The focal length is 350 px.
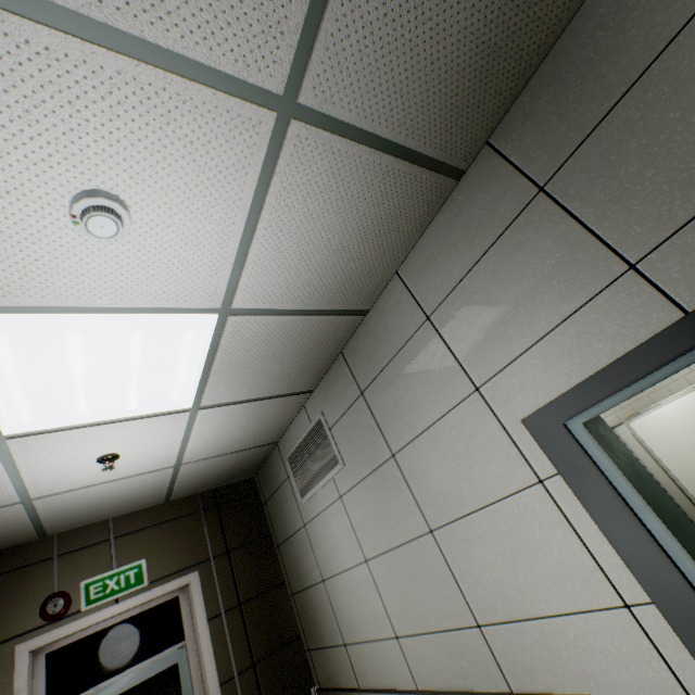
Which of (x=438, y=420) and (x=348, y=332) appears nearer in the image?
(x=438, y=420)

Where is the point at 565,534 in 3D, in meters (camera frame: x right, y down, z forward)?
(0.93, 0.80, 1.48)

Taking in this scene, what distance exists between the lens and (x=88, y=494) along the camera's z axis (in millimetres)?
2846

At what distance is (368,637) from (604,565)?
2036 millimetres

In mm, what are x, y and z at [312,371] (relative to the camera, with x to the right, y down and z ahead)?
(-280, 194, 2756)

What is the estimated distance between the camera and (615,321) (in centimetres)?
130

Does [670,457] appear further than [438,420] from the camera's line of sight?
Yes

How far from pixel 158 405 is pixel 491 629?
2286 mm

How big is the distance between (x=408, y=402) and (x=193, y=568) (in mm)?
3025

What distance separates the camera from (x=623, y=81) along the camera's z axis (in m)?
1.24

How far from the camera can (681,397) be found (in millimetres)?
3945

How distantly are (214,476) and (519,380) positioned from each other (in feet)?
10.9

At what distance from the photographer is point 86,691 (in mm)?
2807

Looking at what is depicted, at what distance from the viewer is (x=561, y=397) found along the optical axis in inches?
56.6

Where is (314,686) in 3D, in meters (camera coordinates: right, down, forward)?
(-0.32, 3.24, 3.32)

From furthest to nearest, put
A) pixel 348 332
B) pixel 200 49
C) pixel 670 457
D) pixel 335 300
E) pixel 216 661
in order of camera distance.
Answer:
pixel 670 457 > pixel 216 661 > pixel 348 332 > pixel 335 300 > pixel 200 49

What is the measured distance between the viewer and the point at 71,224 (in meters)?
1.18

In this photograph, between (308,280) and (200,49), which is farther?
(308,280)

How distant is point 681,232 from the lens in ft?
3.74

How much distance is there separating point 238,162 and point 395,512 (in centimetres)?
218

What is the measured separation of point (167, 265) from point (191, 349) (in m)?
0.61

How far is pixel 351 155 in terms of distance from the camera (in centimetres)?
141

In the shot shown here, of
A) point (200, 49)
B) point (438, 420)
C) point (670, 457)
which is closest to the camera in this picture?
point (200, 49)
